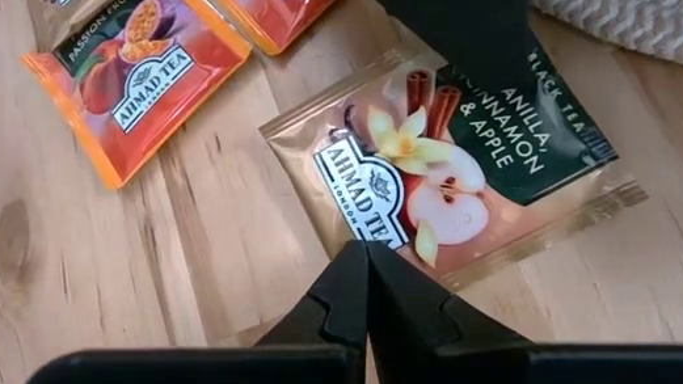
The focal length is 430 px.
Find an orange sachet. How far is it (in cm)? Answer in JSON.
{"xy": [131, 74], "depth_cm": 14.3}
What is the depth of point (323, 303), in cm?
7.1
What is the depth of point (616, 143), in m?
0.103
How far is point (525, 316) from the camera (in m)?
0.101
